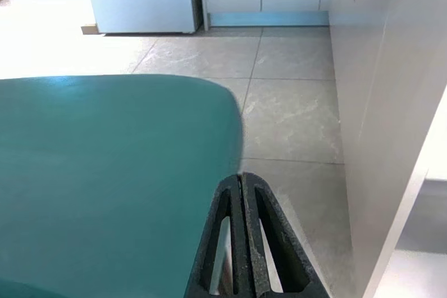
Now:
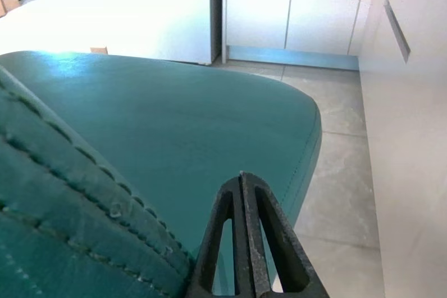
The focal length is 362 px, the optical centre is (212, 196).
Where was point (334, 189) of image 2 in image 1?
[309, 124]
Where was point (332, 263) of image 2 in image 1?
[308, 179]
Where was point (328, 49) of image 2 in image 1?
[301, 8]
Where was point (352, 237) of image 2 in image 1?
[325, 160]
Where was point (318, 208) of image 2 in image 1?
[296, 140]
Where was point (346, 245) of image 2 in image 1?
[320, 165]
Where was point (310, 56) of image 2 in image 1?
[284, 16]
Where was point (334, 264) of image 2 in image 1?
[310, 179]
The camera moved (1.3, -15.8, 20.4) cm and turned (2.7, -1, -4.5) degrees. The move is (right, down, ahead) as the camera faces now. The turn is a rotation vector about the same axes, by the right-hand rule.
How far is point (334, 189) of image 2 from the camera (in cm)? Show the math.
In image 1: (309, 124)
Lens distortion: small
Without the rotation = (309, 124) rotated by (-2.7, 1, 4.5) degrees = (320, 149)
Disparity in y = 149 − 189 = -40 px
Pixels from centre = 149 − 196 = -47 px
Depth = (focal length × move down − pixels from centre × move ahead) / disparity = (362 × (-15.8) − (-47) × 20.4) / (-40) = (-5719.6 − (-958.8)) / (-40) = -4760.8 / (-40) = 119.0 cm
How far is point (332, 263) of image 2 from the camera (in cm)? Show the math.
In image 1: (308, 179)
Lens distortion: small
Without the rotation = (308, 179) rotated by (-2.7, 1, 4.5) degrees = (315, 204)
Disparity in y = 204 − 263 = -59 px
Pixels from centre = 204 − 196 = 8 px
Depth = (focal length × move down − pixels from centre × move ahead) / disparity = (362 × (-15.8) − 8 × 20.4) / (-59) = (-5719.6 − 163.2) / (-59) = -5882.8 / (-59) = 99.7 cm
